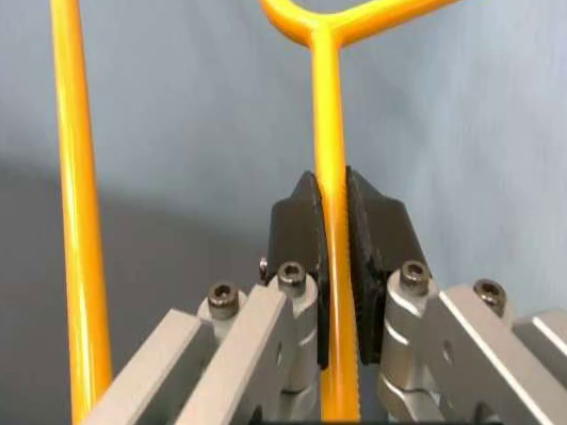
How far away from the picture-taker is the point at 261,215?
1.717 ft

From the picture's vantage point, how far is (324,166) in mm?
128

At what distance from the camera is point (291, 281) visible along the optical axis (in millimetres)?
87

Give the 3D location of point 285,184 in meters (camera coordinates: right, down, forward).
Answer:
(0.003, -0.029, 0.486)

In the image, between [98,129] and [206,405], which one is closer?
[206,405]

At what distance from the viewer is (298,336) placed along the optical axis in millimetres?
86

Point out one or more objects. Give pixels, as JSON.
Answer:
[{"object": "orange hanger bar", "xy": [328, 154]}]

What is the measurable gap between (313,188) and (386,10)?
69 millimetres

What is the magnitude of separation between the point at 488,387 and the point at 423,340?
0.019m

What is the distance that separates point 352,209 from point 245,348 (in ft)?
0.199

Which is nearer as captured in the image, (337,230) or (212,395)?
(212,395)

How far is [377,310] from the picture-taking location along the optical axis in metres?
0.094

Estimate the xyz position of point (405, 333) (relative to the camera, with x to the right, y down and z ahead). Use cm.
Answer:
(3.0, 2.3, 8.5)

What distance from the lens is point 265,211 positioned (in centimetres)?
52.0

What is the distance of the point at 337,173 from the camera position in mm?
127

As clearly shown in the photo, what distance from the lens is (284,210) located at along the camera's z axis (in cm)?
11.4

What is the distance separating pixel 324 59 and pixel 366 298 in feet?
0.254
